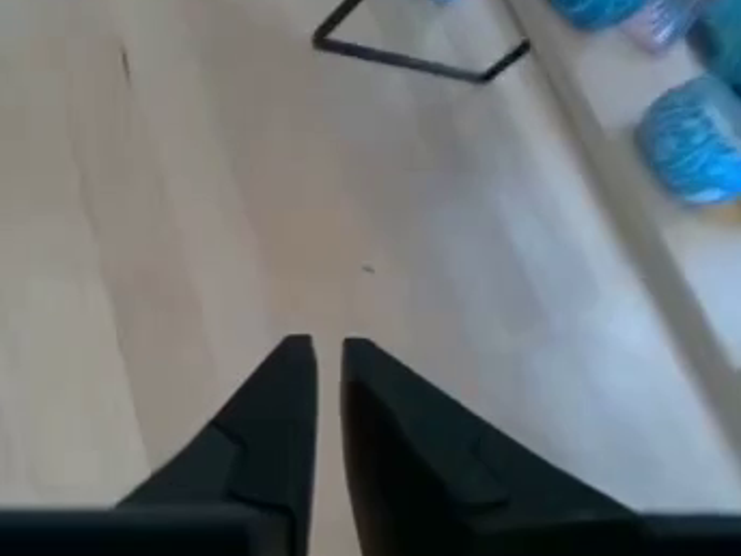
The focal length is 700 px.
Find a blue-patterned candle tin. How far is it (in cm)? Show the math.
Location: (694, 134)
Endpoints: (669, 94), (737, 196)
Size in the image = √((737 − 669)² + (196 − 94)²) = 123 px
Actual size ≈ 5.8 cm
Distance from the camera = focal length × actual size ÷ size in the image = 700 × 5.8 ÷ 123 = 33.0 cm
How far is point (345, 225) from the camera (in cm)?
42.9
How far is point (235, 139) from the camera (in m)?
0.413
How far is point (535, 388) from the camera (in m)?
0.453
